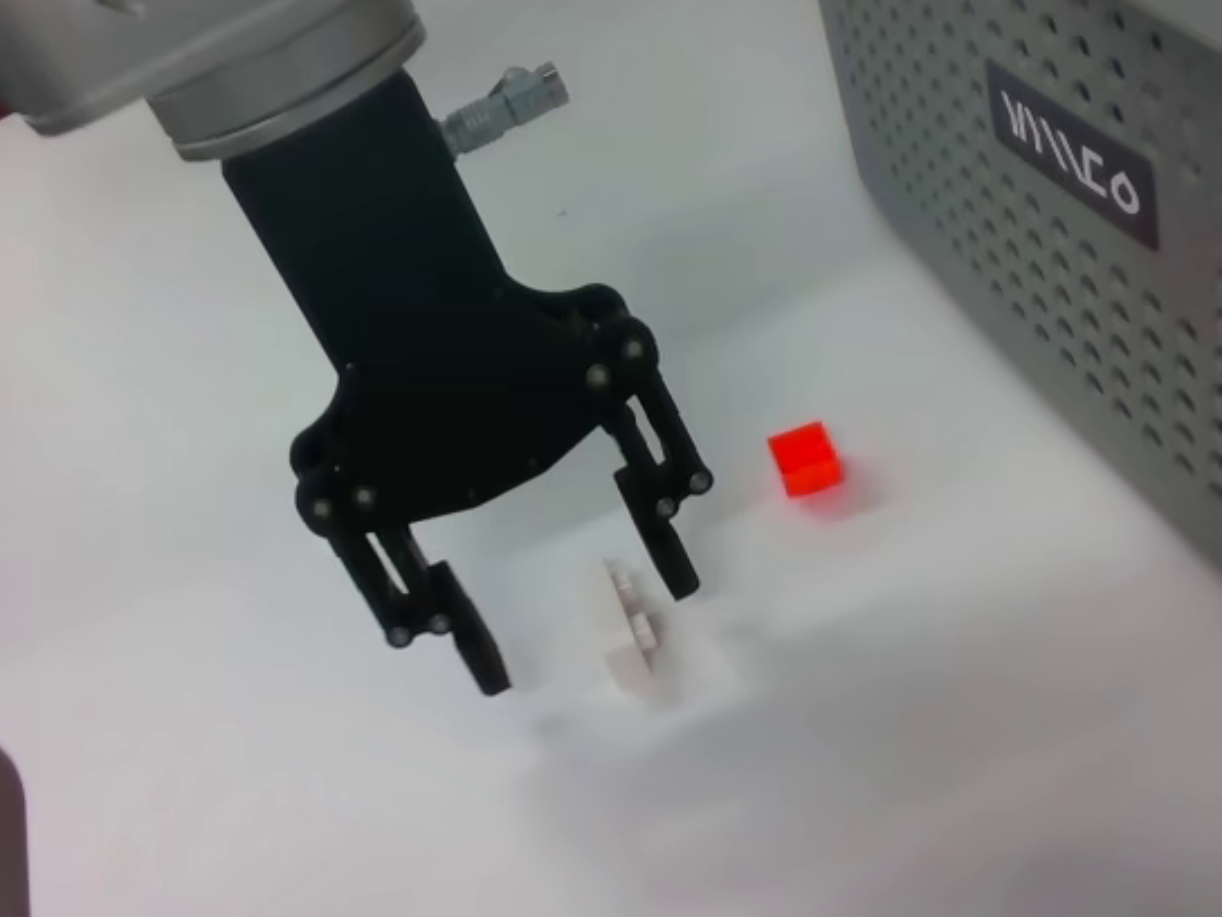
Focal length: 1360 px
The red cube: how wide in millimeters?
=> 15 mm.
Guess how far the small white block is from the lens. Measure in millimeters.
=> 353 mm.
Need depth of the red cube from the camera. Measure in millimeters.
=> 368 mm.
